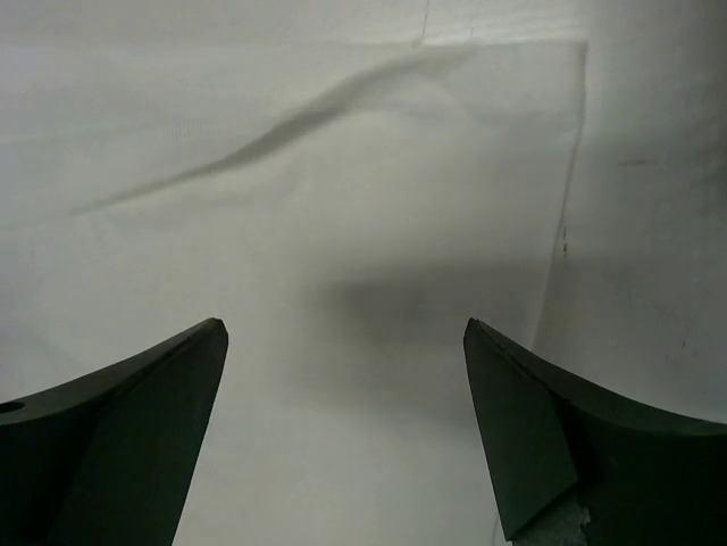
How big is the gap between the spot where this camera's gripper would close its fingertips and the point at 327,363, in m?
0.09

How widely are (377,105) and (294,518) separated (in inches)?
9.35

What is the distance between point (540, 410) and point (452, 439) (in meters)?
0.14

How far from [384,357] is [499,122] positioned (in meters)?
0.12

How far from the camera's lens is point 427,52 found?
0.578ft

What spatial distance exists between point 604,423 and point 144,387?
87mm

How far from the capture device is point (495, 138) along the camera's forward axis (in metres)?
0.18

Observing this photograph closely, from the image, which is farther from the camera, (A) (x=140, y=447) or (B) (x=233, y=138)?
(B) (x=233, y=138)

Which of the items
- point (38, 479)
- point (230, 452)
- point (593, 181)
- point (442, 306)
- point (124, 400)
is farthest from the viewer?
point (230, 452)

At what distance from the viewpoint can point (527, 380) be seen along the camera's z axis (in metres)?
0.09

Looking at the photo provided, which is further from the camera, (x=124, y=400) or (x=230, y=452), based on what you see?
(x=230, y=452)

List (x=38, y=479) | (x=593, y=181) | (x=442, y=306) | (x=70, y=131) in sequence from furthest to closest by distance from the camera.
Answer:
1. (x=70, y=131)
2. (x=442, y=306)
3. (x=593, y=181)
4. (x=38, y=479)

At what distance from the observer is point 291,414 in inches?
9.70

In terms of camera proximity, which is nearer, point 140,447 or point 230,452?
point 140,447

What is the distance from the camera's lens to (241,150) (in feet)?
0.69

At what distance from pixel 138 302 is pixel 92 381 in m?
0.18

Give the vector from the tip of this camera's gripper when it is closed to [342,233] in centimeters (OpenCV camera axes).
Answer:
(-0.4, -3.8, 5.9)

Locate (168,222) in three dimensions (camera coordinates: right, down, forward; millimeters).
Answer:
(-104, -30, 235)

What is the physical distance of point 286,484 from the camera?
0.26m

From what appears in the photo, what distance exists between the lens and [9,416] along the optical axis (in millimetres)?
67

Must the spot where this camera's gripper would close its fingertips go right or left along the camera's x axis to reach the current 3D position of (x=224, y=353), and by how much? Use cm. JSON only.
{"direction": "left", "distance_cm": 4.0}

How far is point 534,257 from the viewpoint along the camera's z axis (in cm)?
18.6

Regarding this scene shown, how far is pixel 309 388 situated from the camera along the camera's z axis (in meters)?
0.24

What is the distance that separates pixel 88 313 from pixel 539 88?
0.27 meters

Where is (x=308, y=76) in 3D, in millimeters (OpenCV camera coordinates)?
(-24, -88, 192)

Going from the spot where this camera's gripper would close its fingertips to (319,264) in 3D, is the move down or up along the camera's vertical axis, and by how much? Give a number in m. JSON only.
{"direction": "up", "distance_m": 0.024}

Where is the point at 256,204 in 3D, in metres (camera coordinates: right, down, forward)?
(-0.053, -0.037, 0.217)
